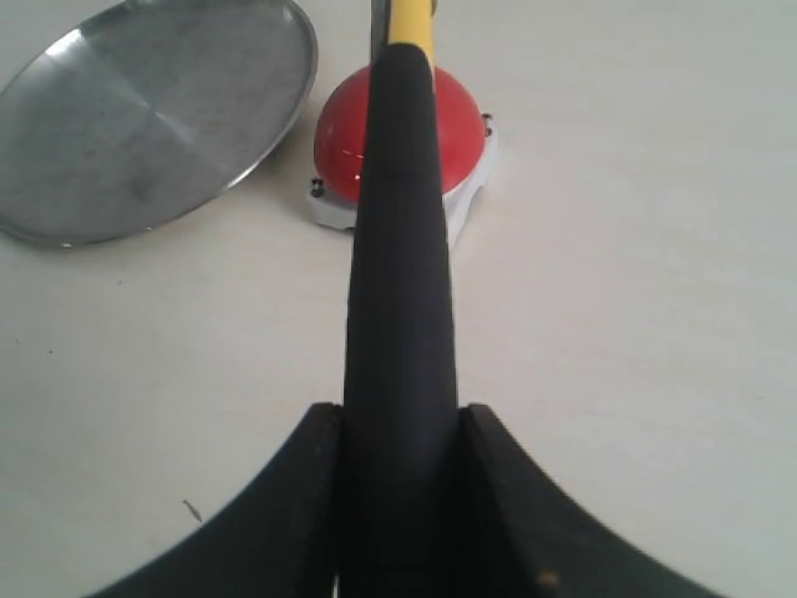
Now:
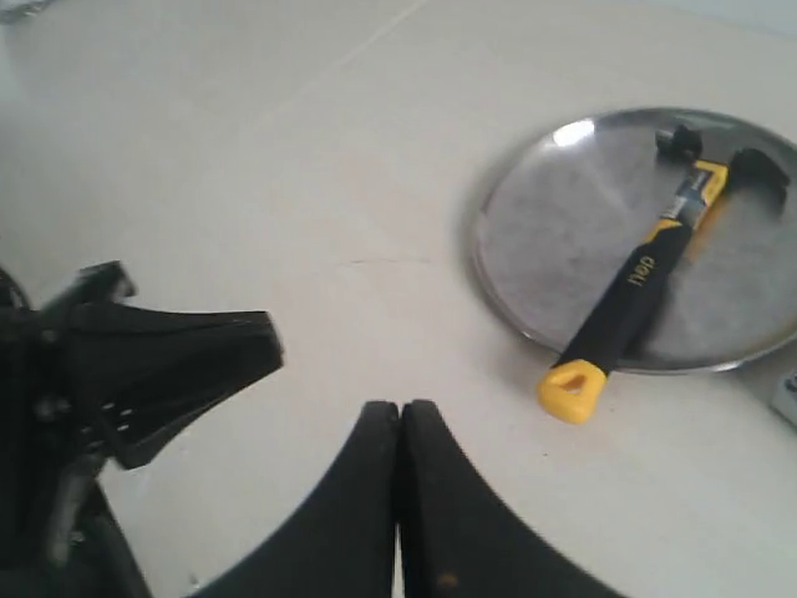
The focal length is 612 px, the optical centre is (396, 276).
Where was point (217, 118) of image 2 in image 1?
out of view
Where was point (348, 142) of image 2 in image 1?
out of view
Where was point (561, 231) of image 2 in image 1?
[73, 136]
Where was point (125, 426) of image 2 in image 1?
out of view
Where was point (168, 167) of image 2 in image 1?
out of view
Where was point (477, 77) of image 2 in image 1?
out of view
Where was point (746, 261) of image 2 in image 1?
[242, 114]
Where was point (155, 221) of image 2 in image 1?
out of view
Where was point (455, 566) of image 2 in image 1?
on the gripper
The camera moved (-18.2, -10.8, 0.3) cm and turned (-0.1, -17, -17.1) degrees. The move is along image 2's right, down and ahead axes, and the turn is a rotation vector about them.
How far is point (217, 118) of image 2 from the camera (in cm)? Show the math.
Match in image 1: out of view, so can't triangulate
Depth by eye ≈ 71.8 cm
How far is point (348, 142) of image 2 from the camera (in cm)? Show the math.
Match in image 1: out of view, so can't triangulate
Depth by eye ≈ 62.9 cm
